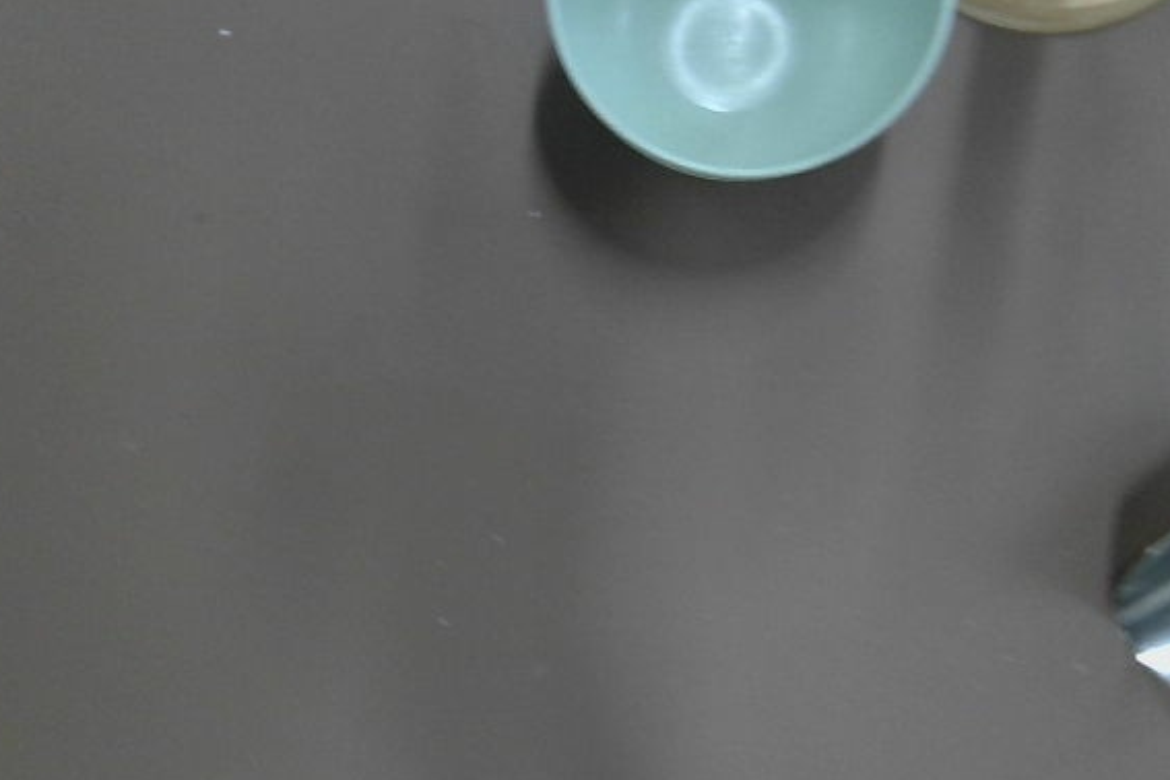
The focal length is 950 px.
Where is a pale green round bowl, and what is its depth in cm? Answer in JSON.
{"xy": [750, 25], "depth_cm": 36.3}
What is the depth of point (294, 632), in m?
0.363
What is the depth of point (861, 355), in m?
0.363
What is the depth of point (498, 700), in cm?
36.0
